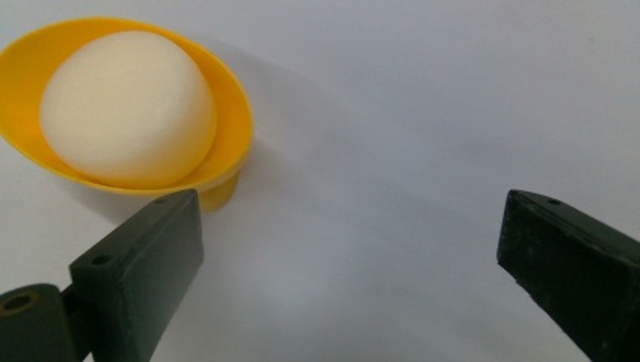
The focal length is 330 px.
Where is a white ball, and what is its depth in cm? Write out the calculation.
Position in the image: (127, 106)
Endpoints: (41, 110), (213, 110)
Size in pixels = 213 - 41 = 172 px
Actual size ~ 6.7 cm
Distance from the camera = focal length * actual size / size in pixels = 330 * 6.7 / 172 = 12.9 cm
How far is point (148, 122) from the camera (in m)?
0.13
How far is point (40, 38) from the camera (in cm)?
15.5
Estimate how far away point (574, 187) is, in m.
0.17
